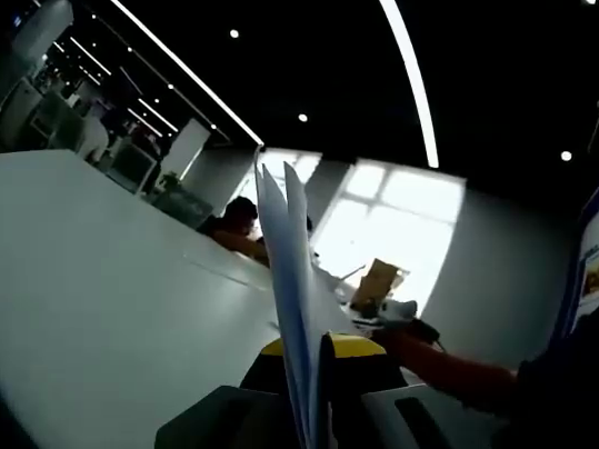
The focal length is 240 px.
The depth of the surface at (406, 163) is 10 feet.
The depth of the surface at (457, 287) is 6 feet.
The depth of the surface at (437, 280) is 7 feet.
The depth of the surface at (443, 286) is 7 feet.
The depth of the surface at (431, 143) is 7 feet.
The depth of the surface at (428, 222) is 8 feet.
From the lens, the surface at (481, 259) is about 6 feet away.
